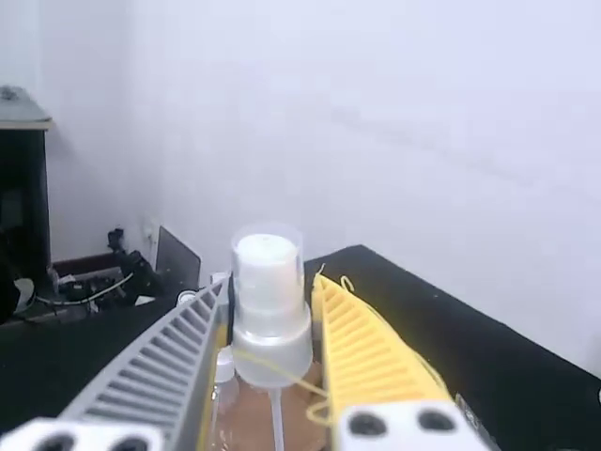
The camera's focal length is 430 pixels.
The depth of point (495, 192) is 64.7 cm.
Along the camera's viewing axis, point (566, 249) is 58.6 cm out.
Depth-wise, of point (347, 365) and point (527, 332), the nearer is point (347, 365).
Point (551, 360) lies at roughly 60.8 cm from the camera.
